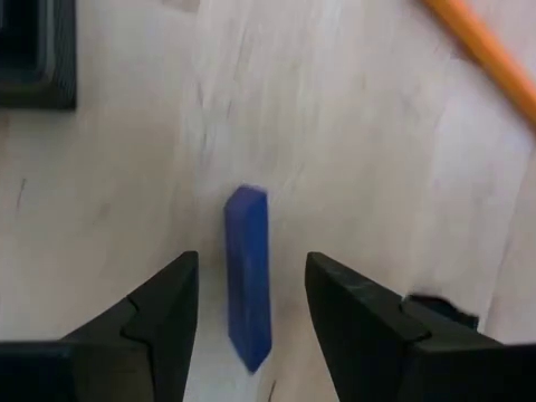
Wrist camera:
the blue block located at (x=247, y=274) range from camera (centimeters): 10
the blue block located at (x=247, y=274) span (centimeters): 5
